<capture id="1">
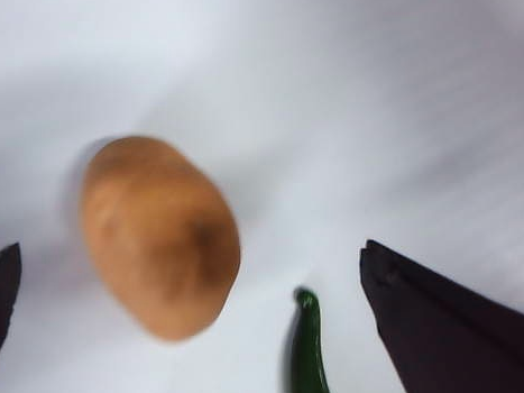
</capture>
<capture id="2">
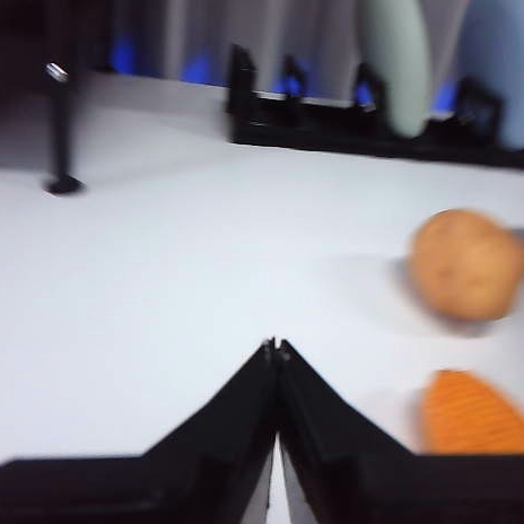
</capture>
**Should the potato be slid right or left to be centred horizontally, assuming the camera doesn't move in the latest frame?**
Left

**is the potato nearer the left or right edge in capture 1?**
Left

